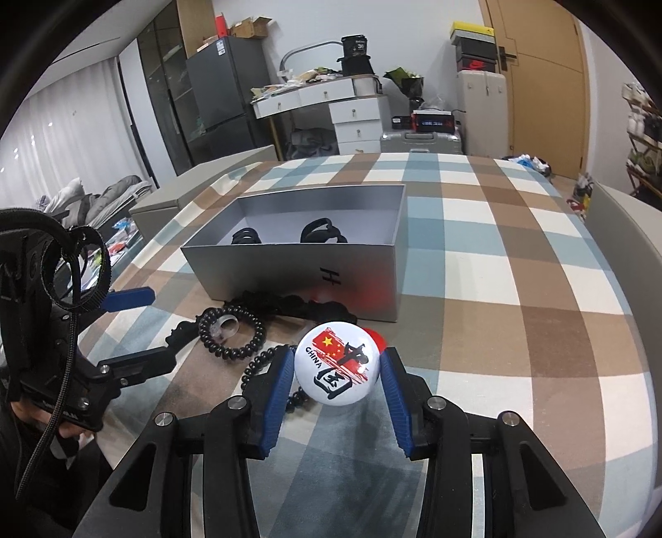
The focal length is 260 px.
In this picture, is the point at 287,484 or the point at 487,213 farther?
the point at 487,213

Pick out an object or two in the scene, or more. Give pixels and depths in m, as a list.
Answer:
- white round badge (337, 368): 0.117 m
- grey box (298, 269): 0.165 m
- black hair clips (318, 231): 0.195 m

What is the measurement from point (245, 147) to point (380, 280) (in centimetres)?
213.6

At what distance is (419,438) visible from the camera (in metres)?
0.064

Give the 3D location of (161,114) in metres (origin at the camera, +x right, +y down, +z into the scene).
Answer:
(-1.828, -1.800, 1.698)

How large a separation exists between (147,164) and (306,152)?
6.822 ft

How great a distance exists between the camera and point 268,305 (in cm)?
19.0

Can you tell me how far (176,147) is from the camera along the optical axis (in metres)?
1.982

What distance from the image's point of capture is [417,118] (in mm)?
1112

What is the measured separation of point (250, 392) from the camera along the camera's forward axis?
81 mm

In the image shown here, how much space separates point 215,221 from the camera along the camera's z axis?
229mm

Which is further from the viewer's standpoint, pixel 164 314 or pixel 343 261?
pixel 164 314

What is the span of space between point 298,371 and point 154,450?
0.257 feet

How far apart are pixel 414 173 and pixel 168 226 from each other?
0.463m

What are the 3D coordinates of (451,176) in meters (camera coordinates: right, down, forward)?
(0.187, -0.185, 0.365)

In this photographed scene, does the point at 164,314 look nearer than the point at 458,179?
Yes

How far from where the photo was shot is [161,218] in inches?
20.22

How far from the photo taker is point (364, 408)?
13.4 cm
